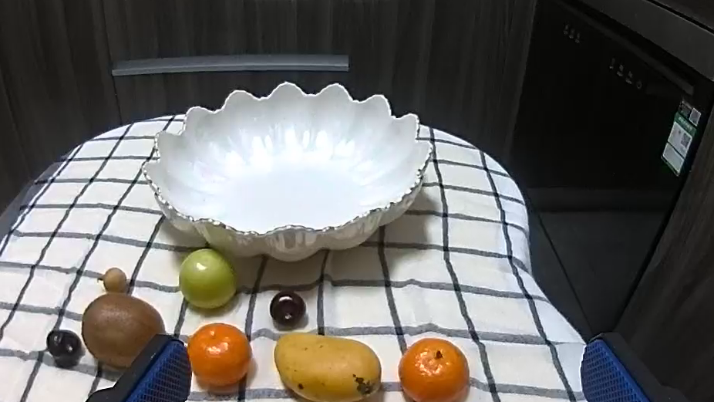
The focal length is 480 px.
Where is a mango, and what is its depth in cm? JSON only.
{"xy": [328, 366], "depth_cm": 28.9}
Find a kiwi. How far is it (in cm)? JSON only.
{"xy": [121, 329], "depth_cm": 28.4}
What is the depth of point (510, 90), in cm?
108.4
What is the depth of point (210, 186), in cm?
49.1
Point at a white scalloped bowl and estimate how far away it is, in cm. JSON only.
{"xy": [289, 168], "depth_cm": 53.9}
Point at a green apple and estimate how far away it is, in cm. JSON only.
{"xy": [207, 278], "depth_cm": 34.8}
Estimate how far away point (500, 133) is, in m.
1.152
